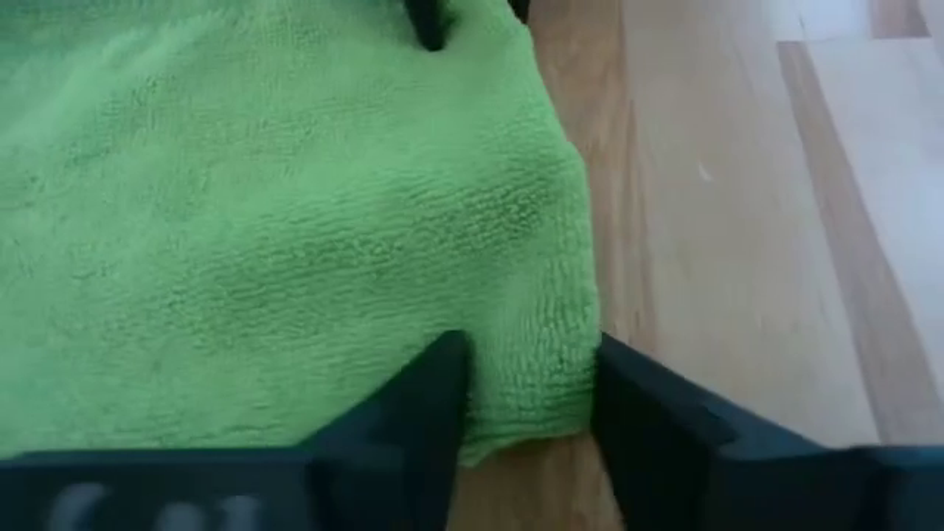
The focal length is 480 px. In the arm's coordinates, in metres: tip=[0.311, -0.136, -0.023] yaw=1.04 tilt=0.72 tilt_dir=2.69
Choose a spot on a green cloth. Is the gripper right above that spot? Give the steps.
Green cloth: at (292, 186)
Where the gripper would land: (520, 353)
Offset right in the image: about -0.056 m
Offset up in the image: about 0.042 m
Image right, in the arm's axes = (cos(yaw), sin(yaw)) = (cos(1.04), sin(1.04)) = (0.506, 0.862)
Image up, in the arm's axes = (-sin(yaw), cos(yaw)) = (-0.862, 0.506)
Move = offset right * image right + offset up * image up = -0.056 * (0.506, 0.862) + 0.042 * (-0.862, 0.506) = (-0.065, -0.027) m
New position = tip + move = (0.311, -0.136) + (-0.065, -0.027) = (0.246, -0.163) m
Length of the move = sqrt((-0.065)^2 + (-0.027)^2) = 0.070 m
Lined up (within 0.02 m)? 0.070 >= 0.02, so no
